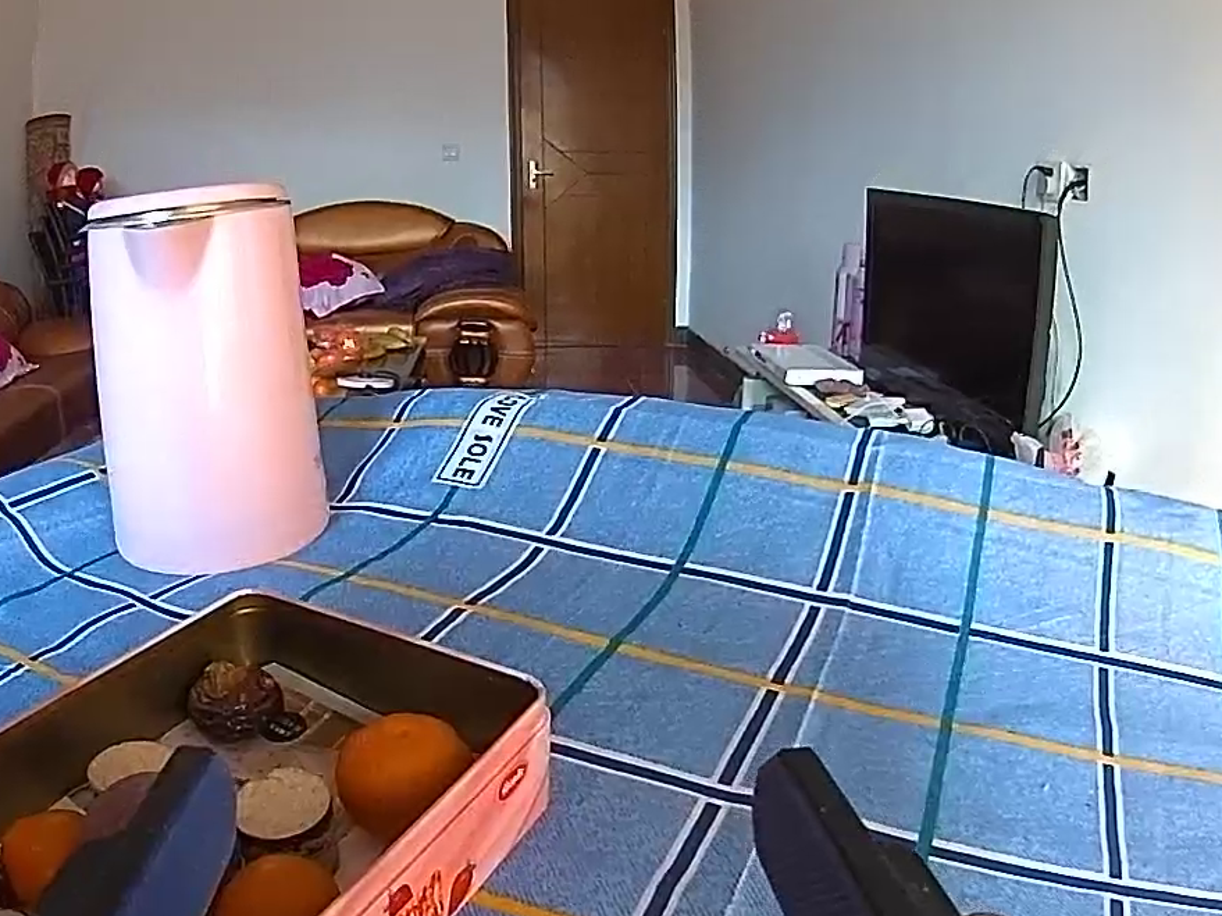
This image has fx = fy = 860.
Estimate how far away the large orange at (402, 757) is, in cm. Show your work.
True size ≈ 4.3 cm
Edge pixels: (347, 811), (442, 720)
Apparent size = sqrt((442 - 347)^2 + (811 - 720)^2) = 132 px
Depth = focal length * true size / apparent size = 860 * 4.3 / 132 = 28.0 cm
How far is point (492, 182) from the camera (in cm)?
415.5
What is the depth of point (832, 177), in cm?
254.5
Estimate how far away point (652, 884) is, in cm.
25.3
